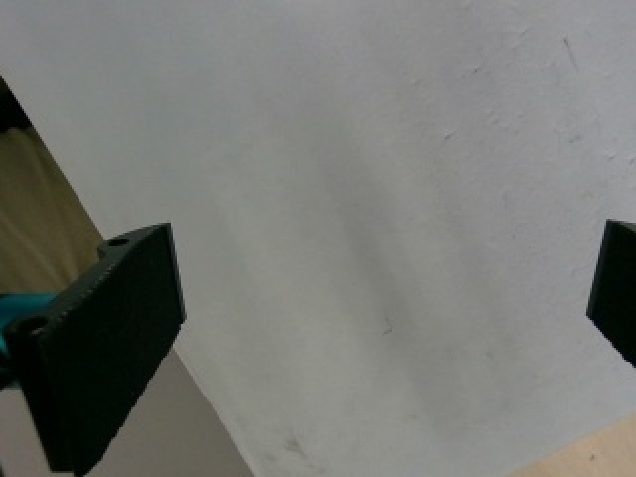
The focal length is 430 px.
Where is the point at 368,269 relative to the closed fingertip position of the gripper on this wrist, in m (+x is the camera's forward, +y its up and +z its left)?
(0.096, -0.008, -0.010)

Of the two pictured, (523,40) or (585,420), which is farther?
(585,420)

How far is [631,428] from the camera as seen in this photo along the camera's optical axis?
0.219m

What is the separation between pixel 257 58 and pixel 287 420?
17.7 centimetres

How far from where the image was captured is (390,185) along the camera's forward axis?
20.3cm

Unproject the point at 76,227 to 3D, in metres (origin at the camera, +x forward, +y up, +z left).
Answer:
(0.318, 0.008, 0.172)

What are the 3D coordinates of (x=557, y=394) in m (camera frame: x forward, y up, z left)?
(0.211, -0.079, -0.121)

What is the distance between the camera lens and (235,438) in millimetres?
224

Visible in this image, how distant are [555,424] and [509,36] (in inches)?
7.52

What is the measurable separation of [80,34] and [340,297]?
0.171 meters

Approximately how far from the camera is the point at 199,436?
2.528ft

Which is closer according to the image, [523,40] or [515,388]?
[523,40]

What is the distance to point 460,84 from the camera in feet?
0.641

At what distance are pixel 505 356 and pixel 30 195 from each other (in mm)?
327

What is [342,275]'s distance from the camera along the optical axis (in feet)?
0.686

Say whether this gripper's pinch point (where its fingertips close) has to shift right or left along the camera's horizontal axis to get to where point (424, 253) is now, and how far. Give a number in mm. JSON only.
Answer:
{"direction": "right", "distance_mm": 36}

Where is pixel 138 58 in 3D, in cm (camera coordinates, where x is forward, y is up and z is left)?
(20.2, 8.3, 8.2)

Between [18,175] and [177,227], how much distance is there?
18.6cm

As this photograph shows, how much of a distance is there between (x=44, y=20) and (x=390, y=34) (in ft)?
0.516

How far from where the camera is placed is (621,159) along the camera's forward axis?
0.195 m

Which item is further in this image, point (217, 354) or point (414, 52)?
point (217, 354)

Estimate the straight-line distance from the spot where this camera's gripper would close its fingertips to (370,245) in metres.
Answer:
0.096

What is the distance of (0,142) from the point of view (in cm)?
33.3

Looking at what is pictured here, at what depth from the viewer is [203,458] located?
76.7 cm

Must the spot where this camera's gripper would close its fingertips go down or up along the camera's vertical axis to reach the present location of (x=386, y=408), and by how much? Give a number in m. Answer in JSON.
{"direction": "down", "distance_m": 0.080}
